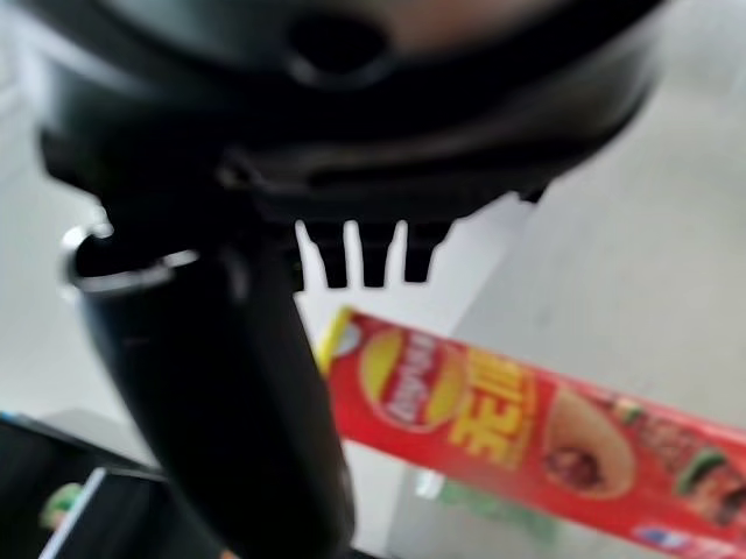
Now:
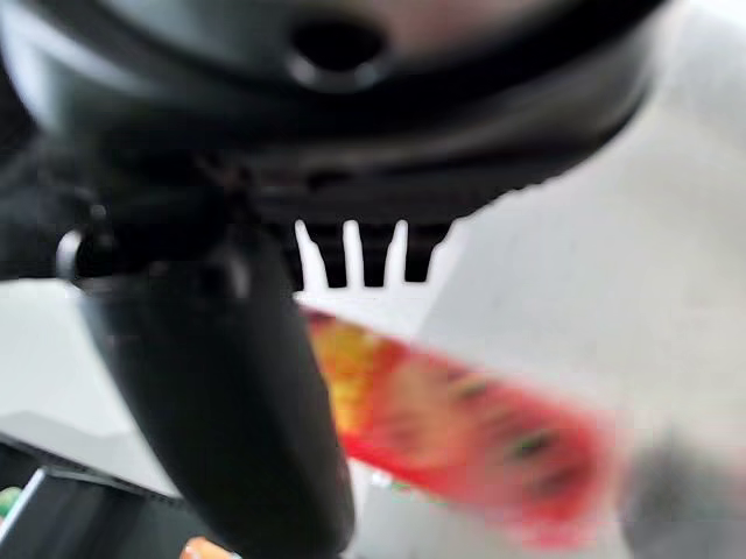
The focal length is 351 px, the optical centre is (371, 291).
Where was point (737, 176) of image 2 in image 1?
out of view
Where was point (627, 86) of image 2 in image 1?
on the gripper
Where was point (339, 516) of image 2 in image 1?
on the gripper
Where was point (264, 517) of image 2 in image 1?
on the gripper
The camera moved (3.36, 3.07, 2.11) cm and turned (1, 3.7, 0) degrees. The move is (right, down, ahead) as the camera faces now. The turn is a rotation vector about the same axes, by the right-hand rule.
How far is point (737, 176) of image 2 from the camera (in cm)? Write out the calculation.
In image 1: out of view, so can't triangulate
Depth ≈ 19.7 cm
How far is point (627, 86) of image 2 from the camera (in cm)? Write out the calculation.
In image 1: it moves with the camera, so can't triangulate
Depth ≈ 5.3 cm
